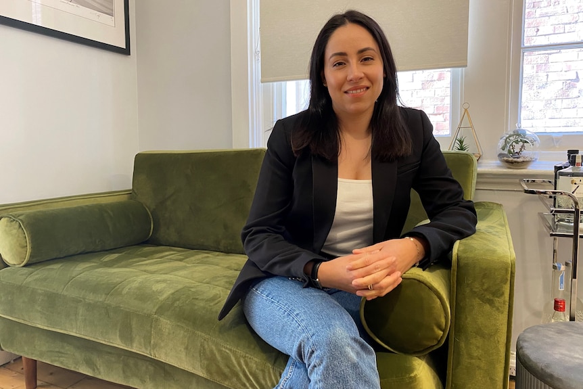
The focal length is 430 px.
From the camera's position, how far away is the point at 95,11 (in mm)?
2352

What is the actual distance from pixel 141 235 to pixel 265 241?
3.63ft

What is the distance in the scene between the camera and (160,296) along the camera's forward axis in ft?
4.17

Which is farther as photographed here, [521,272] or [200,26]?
[200,26]

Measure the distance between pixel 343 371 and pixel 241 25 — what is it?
6.38ft

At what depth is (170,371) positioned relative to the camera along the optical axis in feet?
4.07

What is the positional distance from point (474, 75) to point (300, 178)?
1138mm

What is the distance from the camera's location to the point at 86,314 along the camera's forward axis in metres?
1.34

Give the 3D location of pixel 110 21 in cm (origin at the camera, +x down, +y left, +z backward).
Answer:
(-99, 103, -245)

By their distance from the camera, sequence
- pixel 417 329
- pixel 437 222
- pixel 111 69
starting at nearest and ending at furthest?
1. pixel 417 329
2. pixel 437 222
3. pixel 111 69

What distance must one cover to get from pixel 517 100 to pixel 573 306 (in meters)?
0.88

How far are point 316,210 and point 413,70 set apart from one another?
42.0 inches

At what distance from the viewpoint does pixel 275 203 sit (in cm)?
114

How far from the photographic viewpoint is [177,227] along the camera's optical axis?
1974mm

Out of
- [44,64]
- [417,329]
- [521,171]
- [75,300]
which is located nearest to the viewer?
[417,329]

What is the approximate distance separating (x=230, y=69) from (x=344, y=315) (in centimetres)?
177

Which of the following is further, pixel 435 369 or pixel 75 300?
pixel 75 300

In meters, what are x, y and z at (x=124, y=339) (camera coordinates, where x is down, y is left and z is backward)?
(0.43, 0.49, -1.27)

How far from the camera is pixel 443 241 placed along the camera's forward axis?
1.02 m

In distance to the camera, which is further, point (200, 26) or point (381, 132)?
point (200, 26)

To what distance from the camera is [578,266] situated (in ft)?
5.49

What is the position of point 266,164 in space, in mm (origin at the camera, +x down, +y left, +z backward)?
(-81, 69, -1168)

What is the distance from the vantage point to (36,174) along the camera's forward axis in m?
2.09
